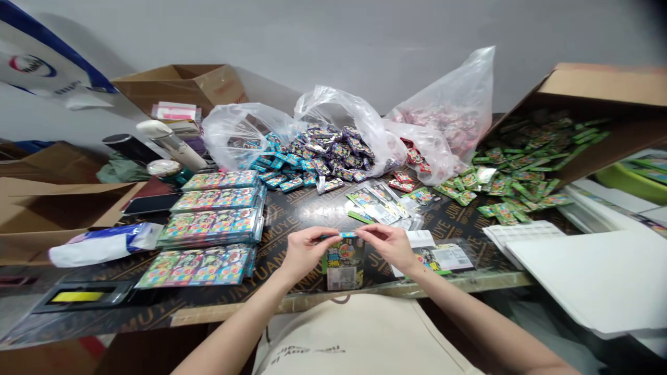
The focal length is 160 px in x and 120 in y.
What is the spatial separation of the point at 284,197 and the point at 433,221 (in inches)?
19.71

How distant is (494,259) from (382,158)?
49.6cm

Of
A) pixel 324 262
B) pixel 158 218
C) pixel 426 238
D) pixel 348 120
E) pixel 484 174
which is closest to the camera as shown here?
pixel 324 262

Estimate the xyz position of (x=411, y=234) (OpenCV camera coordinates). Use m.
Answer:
(0.213, 0.185, 0.471)

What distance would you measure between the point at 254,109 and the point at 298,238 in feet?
1.61

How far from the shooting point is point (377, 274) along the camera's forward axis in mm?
400

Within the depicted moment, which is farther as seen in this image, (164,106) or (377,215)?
(164,106)

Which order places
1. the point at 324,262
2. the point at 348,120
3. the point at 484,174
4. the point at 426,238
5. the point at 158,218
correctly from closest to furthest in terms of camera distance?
the point at 324,262 → the point at 426,238 → the point at 158,218 → the point at 484,174 → the point at 348,120

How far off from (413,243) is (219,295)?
495 mm

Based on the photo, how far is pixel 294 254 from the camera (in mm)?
255

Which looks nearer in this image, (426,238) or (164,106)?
(426,238)

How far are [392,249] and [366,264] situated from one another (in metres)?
0.19

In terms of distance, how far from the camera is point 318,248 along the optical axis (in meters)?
0.27

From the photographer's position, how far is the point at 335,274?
0.34 meters

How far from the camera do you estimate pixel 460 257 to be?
43.4 centimetres

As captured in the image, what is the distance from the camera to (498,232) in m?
0.48

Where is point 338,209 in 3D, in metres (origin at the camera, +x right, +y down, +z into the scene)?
(0.004, 0.101, 0.530)

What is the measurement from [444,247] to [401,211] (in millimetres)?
165

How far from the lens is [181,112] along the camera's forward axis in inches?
23.75

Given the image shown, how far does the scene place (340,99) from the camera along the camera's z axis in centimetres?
54.5

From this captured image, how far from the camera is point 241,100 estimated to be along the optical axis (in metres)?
0.86

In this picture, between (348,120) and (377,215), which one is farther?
(348,120)

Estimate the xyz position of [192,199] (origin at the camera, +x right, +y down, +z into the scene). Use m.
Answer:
(-0.382, 0.046, 0.432)
